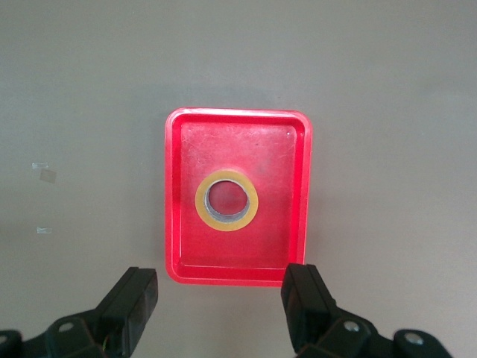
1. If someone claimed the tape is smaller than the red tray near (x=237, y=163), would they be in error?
No
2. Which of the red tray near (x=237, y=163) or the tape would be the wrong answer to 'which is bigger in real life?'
The tape
